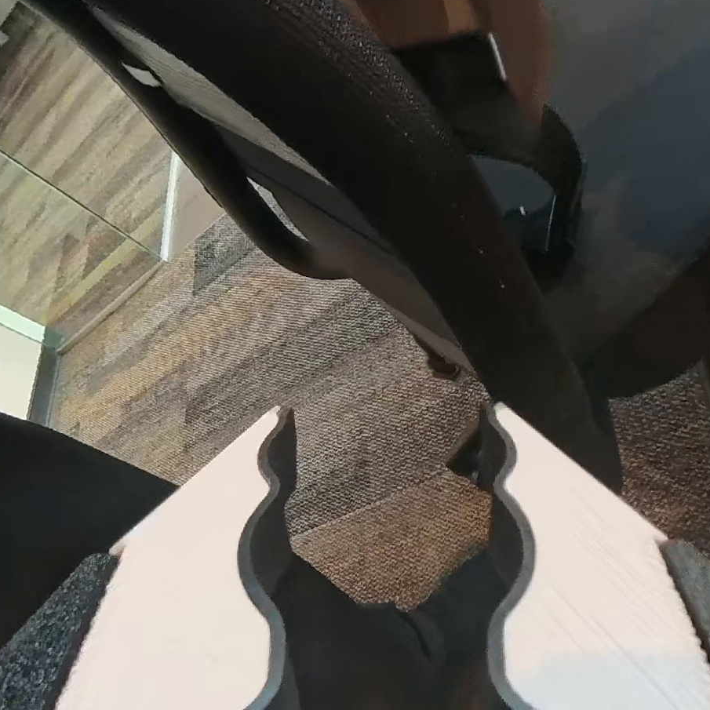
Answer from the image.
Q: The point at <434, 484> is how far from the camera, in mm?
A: About 894 millimetres.
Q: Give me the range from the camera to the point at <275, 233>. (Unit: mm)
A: About 656 millimetres.
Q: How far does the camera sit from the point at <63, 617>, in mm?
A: About 78 millimetres.
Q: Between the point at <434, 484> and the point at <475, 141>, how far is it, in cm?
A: About 69.5 centimetres.
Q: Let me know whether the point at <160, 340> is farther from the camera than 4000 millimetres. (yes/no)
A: No.
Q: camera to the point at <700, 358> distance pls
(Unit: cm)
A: About 31.7 centimetres.
